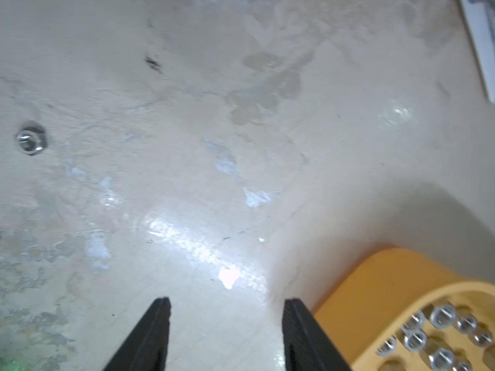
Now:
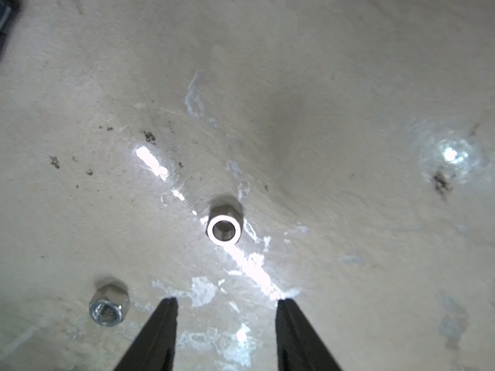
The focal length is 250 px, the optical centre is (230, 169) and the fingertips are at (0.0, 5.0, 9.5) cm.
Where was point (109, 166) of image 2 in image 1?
out of view
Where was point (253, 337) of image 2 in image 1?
[100, 229]
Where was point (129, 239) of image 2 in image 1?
out of view
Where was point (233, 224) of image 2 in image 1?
[40, 140]
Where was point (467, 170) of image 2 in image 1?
[162, 49]
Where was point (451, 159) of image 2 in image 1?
[149, 46]
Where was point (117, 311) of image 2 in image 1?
out of view
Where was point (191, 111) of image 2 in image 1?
out of view
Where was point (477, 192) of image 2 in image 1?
[177, 61]
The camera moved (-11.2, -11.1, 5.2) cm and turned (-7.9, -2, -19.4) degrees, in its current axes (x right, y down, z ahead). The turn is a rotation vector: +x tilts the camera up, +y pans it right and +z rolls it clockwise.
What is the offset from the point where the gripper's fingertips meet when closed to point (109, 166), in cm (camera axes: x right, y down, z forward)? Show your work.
In image 1: out of view, so can't triangulate
Depth ≈ 11.6 cm
Right of the camera = (x - centre x) · depth / focal length = (109 - 230) · 11.6 / 250 = -5.6 cm
Down from the camera = (y - centre y) · depth / focal length = (166 - 169) · 11.6 / 250 = -0.1 cm
Offset = (right, down, depth) - fingertips = (-5.6, -0.1, 11.6) - (0.0, 5.0, 9.5) = (-5.6, -5.1, 2.1) cm
If I closed now, would that point be between the fingertips? no
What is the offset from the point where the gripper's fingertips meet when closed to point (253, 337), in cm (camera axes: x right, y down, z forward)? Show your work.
In image 1: (100, 229)
Lens distortion: small
Without the rotation = (100, 229) rotated by (7.9, 2, 19.4) degrees = (106, 150)
Shift in y = 150 - 337 = -187 px
Pixels from centre = 150 - 169 = -19 px
Depth = (focal length · move down - pixels from centre · move ahead) / shift = (250 · (-11.1) - (-19) · 5.2) / (-187) = (-2775 - (-98.8)) / (-187) = -2676.2 / (-187) = 14.3 cm
Right of the camera ≈ 1.3 cm
Down from the camera ≈ 9.0 cm
Offset = (right, down, depth) - fingertips = (1.3, 9.0, 14.3) - (0.0, 5.0, 9.5) = (1.3, 4.0, 4.8) cm
If I closed now, would that point be between the fingertips? no
